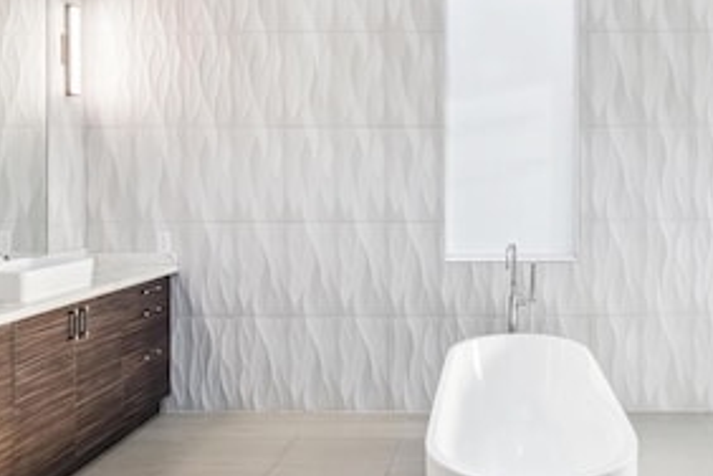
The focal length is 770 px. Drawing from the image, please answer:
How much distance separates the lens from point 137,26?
14.8ft

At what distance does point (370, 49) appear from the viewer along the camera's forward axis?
14.0ft

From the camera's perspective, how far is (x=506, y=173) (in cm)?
433

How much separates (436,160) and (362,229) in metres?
0.56

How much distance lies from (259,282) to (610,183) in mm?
2042

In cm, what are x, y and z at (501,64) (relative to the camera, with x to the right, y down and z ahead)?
(84, -100, 429)

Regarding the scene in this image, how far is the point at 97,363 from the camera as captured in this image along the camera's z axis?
154 inches

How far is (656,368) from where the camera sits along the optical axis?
4.10m

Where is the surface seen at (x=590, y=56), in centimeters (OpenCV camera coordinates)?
(130, -101, 406)

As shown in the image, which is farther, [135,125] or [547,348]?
[135,125]

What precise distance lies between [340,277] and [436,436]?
1.89 meters

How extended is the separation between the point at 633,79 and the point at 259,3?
2.13m

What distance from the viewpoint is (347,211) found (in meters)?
4.37

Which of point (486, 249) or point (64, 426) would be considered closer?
point (64, 426)

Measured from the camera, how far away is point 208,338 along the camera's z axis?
4558 millimetres

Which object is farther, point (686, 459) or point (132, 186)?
point (132, 186)

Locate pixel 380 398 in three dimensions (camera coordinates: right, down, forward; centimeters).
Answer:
(16, 89, 441)

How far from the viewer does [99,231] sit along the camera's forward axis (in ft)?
15.2

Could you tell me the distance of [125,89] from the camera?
179 inches

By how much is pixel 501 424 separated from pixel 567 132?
65.6 inches

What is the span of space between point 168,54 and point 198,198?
2.68 feet
